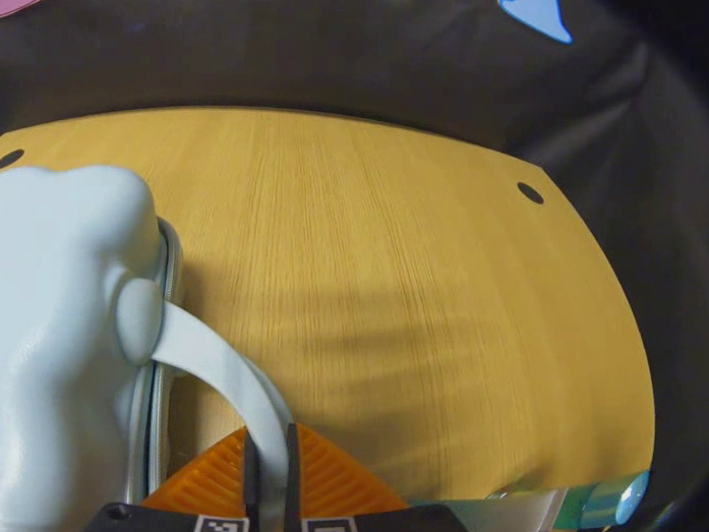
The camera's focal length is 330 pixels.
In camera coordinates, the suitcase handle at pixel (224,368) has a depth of 12 cm.
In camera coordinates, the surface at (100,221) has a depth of 11 cm.
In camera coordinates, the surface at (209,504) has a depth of 7 cm.
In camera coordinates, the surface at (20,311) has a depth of 7 cm.
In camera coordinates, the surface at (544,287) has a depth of 35 cm.
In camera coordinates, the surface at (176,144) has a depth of 35 cm.
